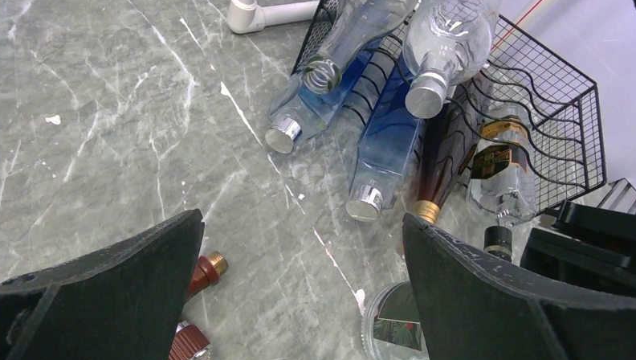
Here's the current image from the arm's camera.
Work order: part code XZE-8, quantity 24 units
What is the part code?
XZE-8
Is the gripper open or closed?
It is open.
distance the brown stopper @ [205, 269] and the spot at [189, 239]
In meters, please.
0.183 m
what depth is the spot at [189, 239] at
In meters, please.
0.135 m
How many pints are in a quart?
There are two pints in a quart.
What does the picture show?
Two dark gripper fingers are over a grey marbled surface with several glass bottles lying in a black wire rack and more bottles nearby.
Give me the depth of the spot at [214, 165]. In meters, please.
0.376 m
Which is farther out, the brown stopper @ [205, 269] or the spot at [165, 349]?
The brown stopper @ [205, 269]
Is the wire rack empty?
No, there are bottles in it.
